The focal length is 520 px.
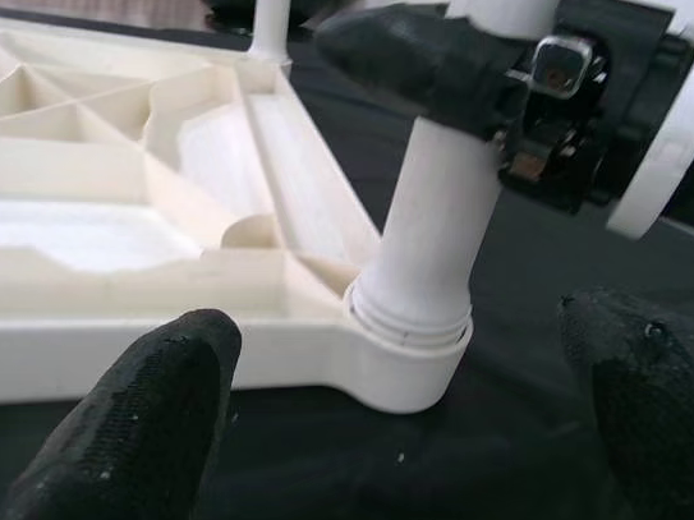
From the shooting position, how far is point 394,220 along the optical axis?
0.570 feet

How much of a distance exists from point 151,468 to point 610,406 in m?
0.065

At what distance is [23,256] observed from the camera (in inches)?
6.38

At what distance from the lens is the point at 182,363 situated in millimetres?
77

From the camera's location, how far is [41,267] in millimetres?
165

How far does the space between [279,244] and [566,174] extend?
0.387 feet

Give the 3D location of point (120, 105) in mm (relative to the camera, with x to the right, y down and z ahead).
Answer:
(-141, -96, 337)

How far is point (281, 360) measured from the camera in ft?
0.592

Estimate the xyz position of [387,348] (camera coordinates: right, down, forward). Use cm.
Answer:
(1.4, 3.0, 18.1)

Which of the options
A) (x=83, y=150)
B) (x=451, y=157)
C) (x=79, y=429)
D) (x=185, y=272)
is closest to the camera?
(x=79, y=429)

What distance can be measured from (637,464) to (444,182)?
9.6cm

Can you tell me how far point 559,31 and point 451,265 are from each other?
0.246ft

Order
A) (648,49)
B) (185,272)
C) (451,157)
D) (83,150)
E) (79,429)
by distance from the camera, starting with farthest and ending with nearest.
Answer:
(83,150) → (185,272) → (451,157) → (648,49) → (79,429)

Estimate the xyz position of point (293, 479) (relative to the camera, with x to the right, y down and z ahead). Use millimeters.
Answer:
(-16, 67, 161)

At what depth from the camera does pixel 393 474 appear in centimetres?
17.0

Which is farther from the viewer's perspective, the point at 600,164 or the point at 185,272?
the point at 185,272

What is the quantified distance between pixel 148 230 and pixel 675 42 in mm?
217

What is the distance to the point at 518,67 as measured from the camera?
0.413ft

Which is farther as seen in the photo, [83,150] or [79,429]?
[83,150]

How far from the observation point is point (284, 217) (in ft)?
0.918

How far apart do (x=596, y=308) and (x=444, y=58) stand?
0.238ft

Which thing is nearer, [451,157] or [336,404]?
[451,157]

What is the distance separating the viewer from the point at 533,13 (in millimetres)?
127
